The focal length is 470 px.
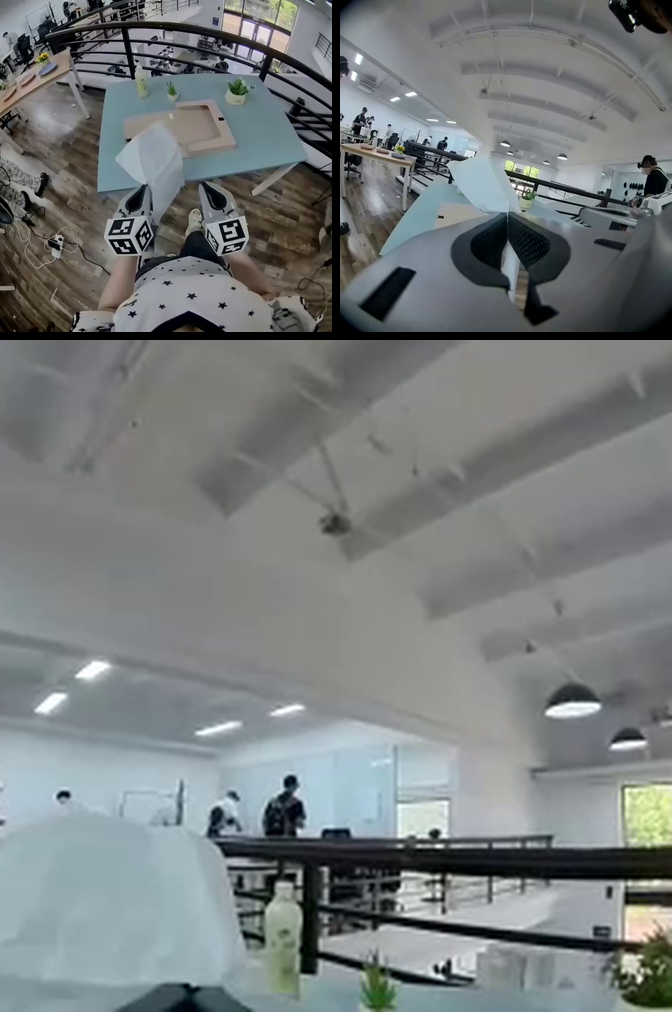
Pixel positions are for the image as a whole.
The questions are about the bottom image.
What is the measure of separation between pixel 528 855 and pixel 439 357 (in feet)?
8.397

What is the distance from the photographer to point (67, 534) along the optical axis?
2.899m

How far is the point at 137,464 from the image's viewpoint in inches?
126.26

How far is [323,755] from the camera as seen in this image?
19.876ft

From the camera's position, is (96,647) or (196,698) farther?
(196,698)

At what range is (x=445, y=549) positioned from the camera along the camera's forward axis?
4.868 metres

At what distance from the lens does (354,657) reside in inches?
186.51

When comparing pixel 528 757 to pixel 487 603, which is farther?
pixel 528 757

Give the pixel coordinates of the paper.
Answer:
(26, 900)

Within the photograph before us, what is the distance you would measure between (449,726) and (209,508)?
11.694 feet

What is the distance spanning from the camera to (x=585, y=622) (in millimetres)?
5776

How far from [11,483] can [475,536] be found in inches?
154.74

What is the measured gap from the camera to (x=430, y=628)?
5.838m

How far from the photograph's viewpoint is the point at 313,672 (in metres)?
4.280

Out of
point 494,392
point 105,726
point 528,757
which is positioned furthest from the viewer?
point 528,757

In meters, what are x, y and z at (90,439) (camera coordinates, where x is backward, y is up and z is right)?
(-2.625, 1.536, -1.430)

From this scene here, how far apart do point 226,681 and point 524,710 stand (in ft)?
16.740

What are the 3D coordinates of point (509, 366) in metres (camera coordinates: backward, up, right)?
(-2.919, 1.947, 1.166)
